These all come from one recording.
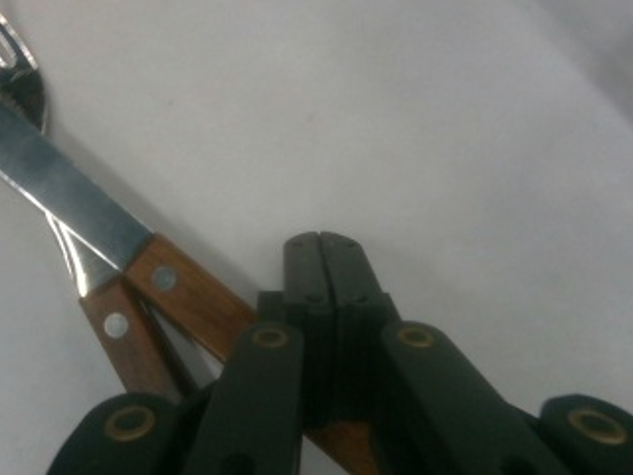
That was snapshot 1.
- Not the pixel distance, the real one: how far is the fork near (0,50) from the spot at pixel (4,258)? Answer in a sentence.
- A string stretched from the fork near (0,50) to the spot at pixel (4,258) would measure 5.7 centimetres.
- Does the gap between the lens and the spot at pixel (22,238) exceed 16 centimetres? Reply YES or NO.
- NO.
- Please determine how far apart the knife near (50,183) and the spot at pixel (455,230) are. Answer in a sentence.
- The straight-line distance between the knife near (50,183) and the spot at pixel (455,230) is 9.7 centimetres.
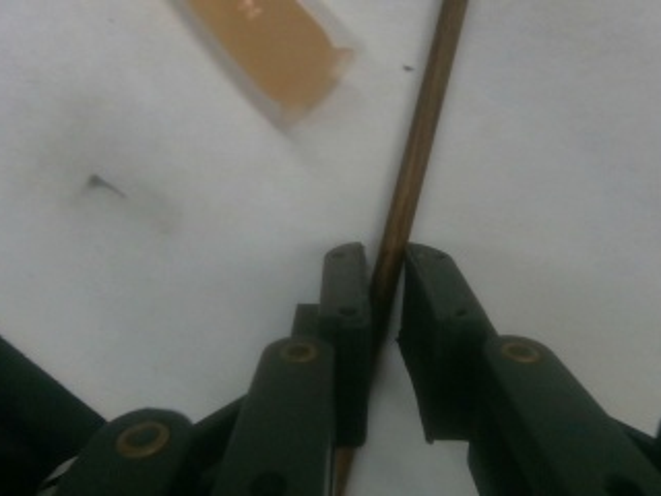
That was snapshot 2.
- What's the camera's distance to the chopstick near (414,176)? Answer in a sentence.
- From where the picture was taken, the chopstick near (414,176) is about 10.6 centimetres away.
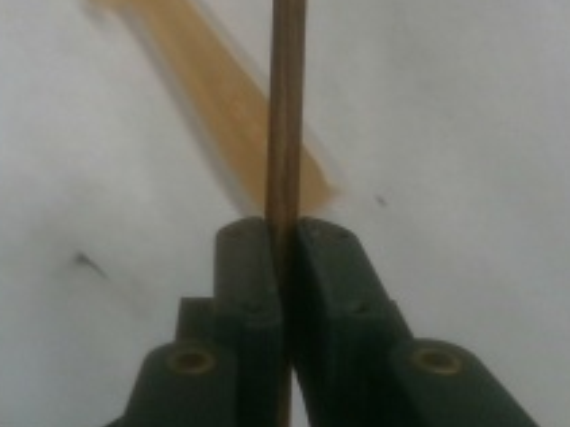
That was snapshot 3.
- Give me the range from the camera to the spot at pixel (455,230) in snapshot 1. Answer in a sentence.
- Seen from the camera, the spot at pixel (455,230) in snapshot 1 lies at a depth of 11.5 centimetres.
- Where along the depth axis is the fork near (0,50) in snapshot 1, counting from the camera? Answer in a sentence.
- The fork near (0,50) in snapshot 1 sits 11.1 centimetres from the camera.
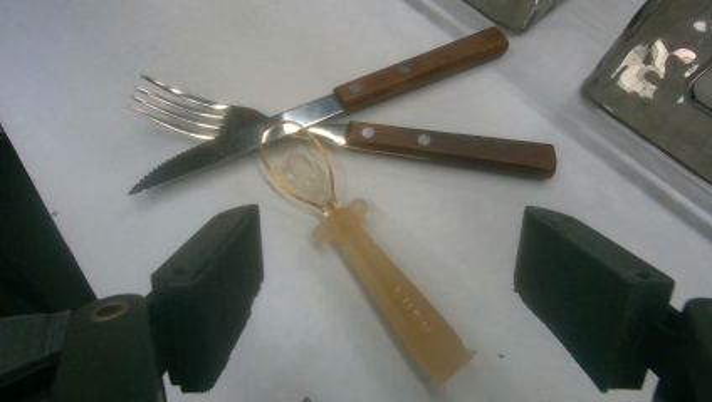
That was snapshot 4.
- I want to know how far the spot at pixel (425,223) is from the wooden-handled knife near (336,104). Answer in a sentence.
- Measured in 3D, the distance from the spot at pixel (425,223) to the wooden-handled knife near (336,104) is 7.4 centimetres.
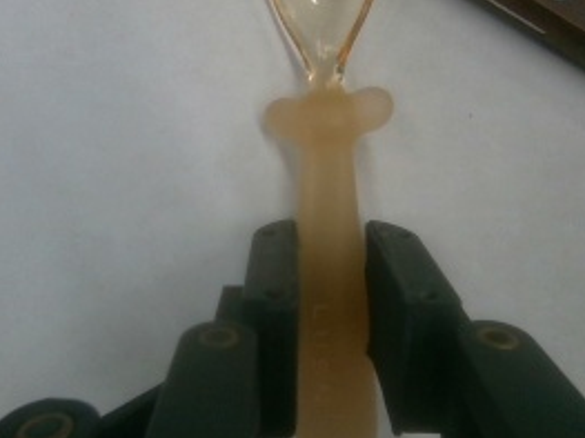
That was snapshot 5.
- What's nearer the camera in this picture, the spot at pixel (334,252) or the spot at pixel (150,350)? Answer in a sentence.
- In this photo, of the spot at pixel (334,252) and the spot at pixel (150,350), the one closer to the camera is the spot at pixel (334,252).
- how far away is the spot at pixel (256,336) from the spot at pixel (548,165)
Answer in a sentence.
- The 3D distance between the spot at pixel (548,165) and the spot at pixel (256,336) comes to 8.5 centimetres.
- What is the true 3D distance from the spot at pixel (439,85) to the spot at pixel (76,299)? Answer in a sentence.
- Taking depth into account, the spot at pixel (439,85) and the spot at pixel (76,299) are 9.5 centimetres apart.
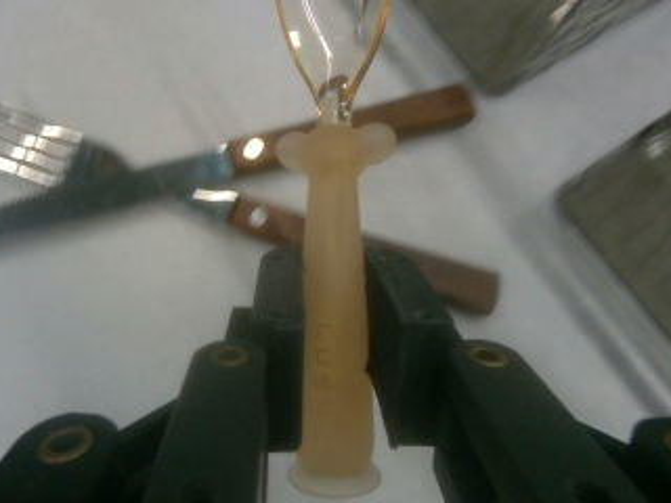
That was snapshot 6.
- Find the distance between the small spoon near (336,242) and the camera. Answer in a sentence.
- Looking through the camera, the small spoon near (336,242) is about 8.1 centimetres away.
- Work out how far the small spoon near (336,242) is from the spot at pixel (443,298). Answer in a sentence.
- In the real scene, the small spoon near (336,242) and the spot at pixel (443,298) are separated by 9.2 centimetres, point to point.
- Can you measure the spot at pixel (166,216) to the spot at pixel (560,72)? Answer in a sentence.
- The direct distance between the spot at pixel (166,216) and the spot at pixel (560,72) works out to 17.4 centimetres.
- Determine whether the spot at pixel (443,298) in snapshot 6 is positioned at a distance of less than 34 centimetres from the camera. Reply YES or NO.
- YES.
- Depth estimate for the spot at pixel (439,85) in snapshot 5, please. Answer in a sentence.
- Measured from the camera, the spot at pixel (439,85) in snapshot 5 is 11.1 centimetres away.
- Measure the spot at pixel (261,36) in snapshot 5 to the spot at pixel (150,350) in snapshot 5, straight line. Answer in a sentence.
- The segment joining the spot at pixel (261,36) in snapshot 5 and the spot at pixel (150,350) in snapshot 5 has a length of 7.4 centimetres.
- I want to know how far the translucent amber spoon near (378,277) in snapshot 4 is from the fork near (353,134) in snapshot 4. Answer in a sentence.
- The estimated distance from the fork near (353,134) in snapshot 4 to the translucent amber spoon near (378,277) in snapshot 4 is 6.9 centimetres.
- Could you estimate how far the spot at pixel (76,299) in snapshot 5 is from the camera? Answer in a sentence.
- Measured from the camera, the spot at pixel (76,299) in snapshot 5 is 10.7 centimetres away.
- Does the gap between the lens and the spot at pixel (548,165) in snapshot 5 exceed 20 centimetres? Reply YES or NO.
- NO.
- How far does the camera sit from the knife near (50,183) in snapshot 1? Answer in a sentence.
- The photo places the knife near (50,183) in snapshot 1 at a depth of 8.6 centimetres.
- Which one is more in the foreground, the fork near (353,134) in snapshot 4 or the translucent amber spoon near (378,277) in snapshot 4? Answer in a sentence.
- In the comparison between the fork near (353,134) in snapshot 4 and the translucent amber spoon near (378,277) in snapshot 4, the closer to the camera is the translucent amber spoon.
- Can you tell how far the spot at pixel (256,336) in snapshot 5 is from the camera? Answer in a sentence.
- The spot at pixel (256,336) in snapshot 5 lies at roughly 6.7 centimetres from the camera.
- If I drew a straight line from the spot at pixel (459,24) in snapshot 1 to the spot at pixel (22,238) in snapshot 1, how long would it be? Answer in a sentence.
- Between the spot at pixel (459,24) in snapshot 1 and the spot at pixel (22,238) in snapshot 1, the distance is 13.1 centimetres.
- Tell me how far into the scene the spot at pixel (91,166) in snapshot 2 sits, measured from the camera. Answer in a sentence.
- Measured from the camera, the spot at pixel (91,166) in snapshot 2 is 10.8 centimetres away.
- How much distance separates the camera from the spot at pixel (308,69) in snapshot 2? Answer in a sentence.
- The distance between the lens and the spot at pixel (308,69) in snapshot 2 is 9.0 centimetres.
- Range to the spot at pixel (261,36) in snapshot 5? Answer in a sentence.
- Looking through the camera, the spot at pixel (261,36) in snapshot 5 is about 10.6 centimetres away.
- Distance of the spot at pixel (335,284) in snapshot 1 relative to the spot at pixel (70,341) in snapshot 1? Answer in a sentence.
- The spot at pixel (70,341) in snapshot 1 and the spot at pixel (335,284) in snapshot 1 are 7.6 centimetres apart.
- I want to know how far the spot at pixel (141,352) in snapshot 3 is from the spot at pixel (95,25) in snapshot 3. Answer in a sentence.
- A straight line from the spot at pixel (141,352) in snapshot 3 to the spot at pixel (95,25) in snapshot 3 would be 8.4 centimetres long.
